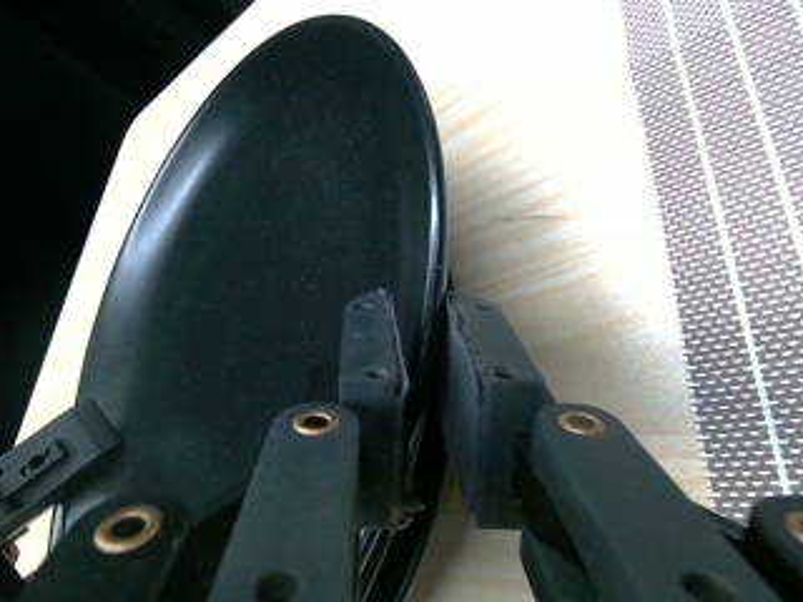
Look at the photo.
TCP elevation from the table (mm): 51
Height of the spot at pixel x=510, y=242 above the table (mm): 0
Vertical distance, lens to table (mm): 132
